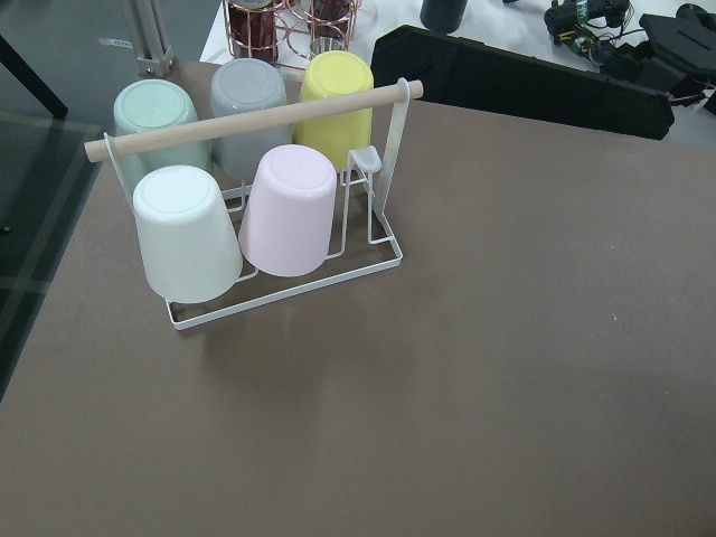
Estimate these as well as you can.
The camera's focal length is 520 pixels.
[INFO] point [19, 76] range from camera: 1410 millimeters.
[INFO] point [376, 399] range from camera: 461 millimeters.
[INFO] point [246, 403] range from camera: 447 millimeters.
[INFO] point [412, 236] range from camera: 549 millimeters.
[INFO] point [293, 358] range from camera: 471 millimeters.
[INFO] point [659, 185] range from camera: 624 millimeters.
